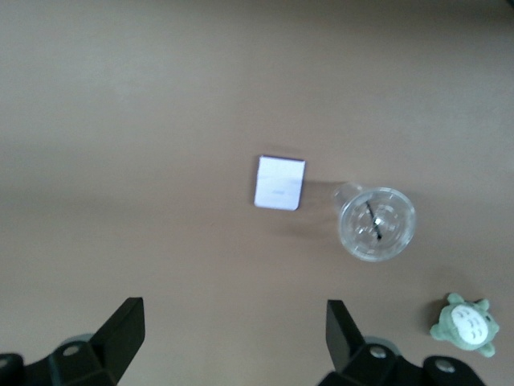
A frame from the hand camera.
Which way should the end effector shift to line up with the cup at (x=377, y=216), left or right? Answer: Right
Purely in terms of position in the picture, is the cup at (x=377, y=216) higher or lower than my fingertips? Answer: Higher
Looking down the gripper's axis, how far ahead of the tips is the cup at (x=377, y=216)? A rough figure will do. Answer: Around 24 cm
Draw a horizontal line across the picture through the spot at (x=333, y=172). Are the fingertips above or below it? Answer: Below
